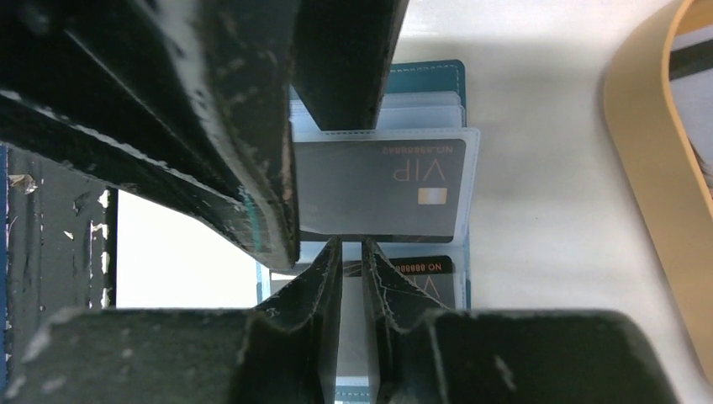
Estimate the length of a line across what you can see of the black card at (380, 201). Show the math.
Actual size ≈ 4.4 cm
Edge pixels: (380, 140), (380, 241)
Apparent size = 241 − 140 = 101 px
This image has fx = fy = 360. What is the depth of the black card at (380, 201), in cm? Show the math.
Depth = focal length × actual size ÷ apparent size = 360 × 4.4 ÷ 101 = 15.7 cm
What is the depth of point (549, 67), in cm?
16.3
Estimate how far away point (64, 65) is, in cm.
5.8
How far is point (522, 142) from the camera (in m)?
0.17
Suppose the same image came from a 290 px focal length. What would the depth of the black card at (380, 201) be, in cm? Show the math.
Depth = focal length × actual size ÷ apparent size = 290 × 4.4 ÷ 101 = 12.6 cm
